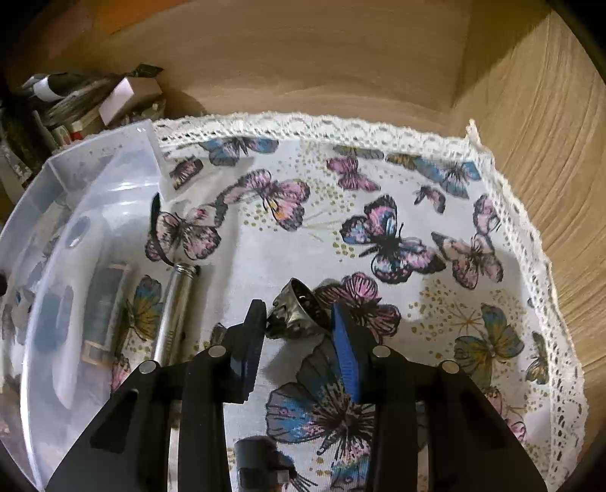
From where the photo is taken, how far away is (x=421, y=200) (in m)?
0.184

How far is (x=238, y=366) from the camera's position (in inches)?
2.73

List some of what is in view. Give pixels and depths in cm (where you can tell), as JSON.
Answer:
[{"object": "cloth", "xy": [379, 246], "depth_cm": 15.8}, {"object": "bin", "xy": [76, 182]}]

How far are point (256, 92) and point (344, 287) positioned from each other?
28.2 cm

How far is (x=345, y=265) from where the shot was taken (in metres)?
0.149

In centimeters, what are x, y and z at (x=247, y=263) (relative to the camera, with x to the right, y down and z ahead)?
(-3.2, 0.8, 15.0)

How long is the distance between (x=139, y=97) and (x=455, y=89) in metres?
0.426

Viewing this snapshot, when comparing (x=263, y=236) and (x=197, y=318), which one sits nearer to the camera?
(x=197, y=318)

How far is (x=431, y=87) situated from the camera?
0.722ft

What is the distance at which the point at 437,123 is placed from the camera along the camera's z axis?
26.1cm

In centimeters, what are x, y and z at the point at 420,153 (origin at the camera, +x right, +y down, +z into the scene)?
(13.9, -11.0, 21.9)

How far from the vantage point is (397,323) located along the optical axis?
0.412ft

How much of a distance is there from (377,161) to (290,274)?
15.2 cm

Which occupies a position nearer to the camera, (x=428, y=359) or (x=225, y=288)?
(x=428, y=359)

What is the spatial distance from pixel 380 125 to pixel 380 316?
8.15 inches

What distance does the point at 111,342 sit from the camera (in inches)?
4.17

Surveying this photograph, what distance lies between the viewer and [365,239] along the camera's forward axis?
6.35 inches
